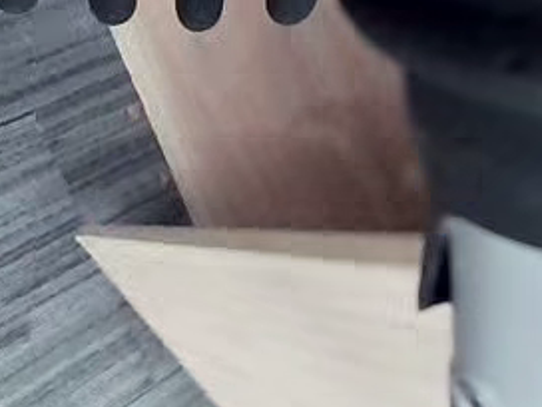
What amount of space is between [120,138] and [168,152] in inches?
2.26

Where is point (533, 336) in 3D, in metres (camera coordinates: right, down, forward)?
(0.027, 0.013, 0.070)

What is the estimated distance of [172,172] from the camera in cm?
68.2

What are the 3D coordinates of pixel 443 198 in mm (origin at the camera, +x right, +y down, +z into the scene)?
(18, -1, 66)

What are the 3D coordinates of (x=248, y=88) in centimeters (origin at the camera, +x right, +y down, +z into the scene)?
(-2.3, -12.1, 63.1)

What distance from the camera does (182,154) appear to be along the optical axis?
26.19 inches

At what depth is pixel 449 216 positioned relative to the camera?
0.221 ft

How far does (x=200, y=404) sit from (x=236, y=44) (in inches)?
15.51

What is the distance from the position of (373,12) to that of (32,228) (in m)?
0.59

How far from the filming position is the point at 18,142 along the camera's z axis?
584 millimetres

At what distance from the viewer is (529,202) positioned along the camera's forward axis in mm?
59

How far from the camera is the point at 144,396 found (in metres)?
0.66

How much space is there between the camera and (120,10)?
0.17 meters

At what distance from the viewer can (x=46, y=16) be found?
59.9 centimetres

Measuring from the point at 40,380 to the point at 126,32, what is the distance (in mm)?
365

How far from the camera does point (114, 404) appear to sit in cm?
63.9
